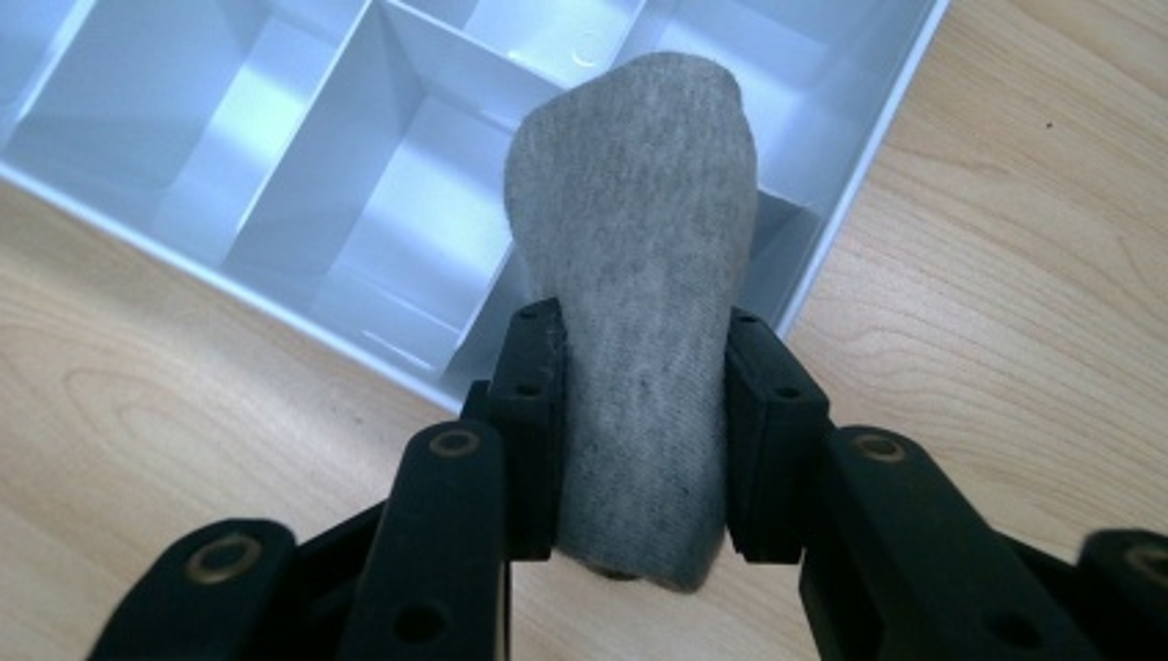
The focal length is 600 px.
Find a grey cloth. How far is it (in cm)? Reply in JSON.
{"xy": [629, 161], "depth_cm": 8.6}
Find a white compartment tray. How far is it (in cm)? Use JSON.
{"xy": [268, 133], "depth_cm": 20.1}
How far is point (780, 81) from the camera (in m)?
0.20
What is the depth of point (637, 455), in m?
0.08
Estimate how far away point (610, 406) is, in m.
0.08
